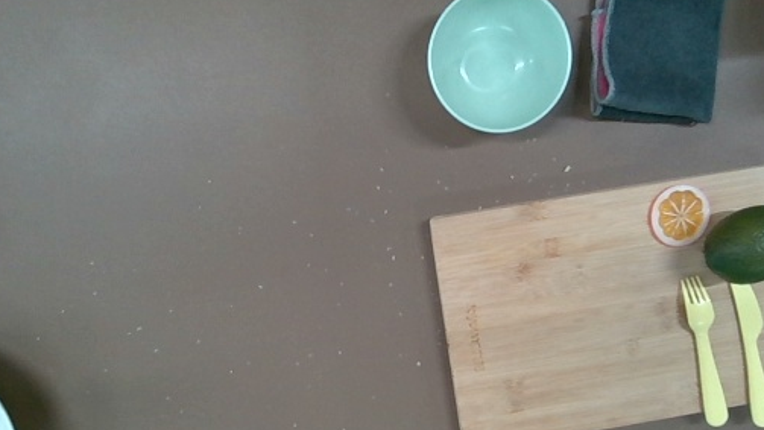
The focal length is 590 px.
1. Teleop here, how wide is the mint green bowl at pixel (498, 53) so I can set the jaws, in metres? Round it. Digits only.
0.12
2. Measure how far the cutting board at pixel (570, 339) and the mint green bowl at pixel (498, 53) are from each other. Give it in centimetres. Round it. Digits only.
28
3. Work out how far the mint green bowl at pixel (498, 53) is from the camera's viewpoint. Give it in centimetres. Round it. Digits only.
52
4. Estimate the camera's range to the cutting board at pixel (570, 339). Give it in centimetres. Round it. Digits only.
57
